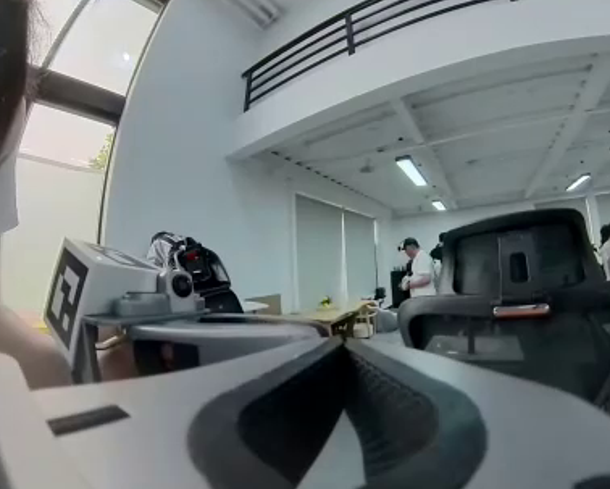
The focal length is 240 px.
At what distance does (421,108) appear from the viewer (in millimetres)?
2002

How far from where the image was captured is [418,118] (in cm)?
213.5

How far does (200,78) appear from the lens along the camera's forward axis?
2.299m

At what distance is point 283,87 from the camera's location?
2.359 m

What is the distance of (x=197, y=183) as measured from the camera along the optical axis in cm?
235.4

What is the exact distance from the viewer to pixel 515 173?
120.09 inches

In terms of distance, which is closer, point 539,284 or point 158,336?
point 158,336

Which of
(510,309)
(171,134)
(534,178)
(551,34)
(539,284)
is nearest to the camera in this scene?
(539,284)

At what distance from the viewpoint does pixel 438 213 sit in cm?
423.0

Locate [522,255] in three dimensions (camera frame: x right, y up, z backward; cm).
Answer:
(33.2, -2.5, -28.7)

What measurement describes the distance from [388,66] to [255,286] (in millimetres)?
2537

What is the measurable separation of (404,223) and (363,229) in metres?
0.894

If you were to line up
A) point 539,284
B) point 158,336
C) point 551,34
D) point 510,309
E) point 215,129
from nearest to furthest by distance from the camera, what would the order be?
1. point 158,336
2. point 539,284
3. point 510,309
4. point 551,34
5. point 215,129

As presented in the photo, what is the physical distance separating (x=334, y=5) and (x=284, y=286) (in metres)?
3.437

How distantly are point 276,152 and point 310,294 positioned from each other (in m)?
2.029

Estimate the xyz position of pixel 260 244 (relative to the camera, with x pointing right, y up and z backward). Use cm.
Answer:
(-52.9, -0.2, -294.4)

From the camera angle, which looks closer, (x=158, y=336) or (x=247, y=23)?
(x=158, y=336)

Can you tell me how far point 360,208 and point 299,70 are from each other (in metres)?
2.872

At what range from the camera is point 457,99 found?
1770mm

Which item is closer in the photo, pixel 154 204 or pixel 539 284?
pixel 539 284

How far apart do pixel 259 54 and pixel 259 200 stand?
1.992 meters

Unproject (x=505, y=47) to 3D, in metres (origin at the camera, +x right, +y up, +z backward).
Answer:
(1.205, 1.240, -0.911)

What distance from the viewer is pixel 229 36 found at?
2517 millimetres
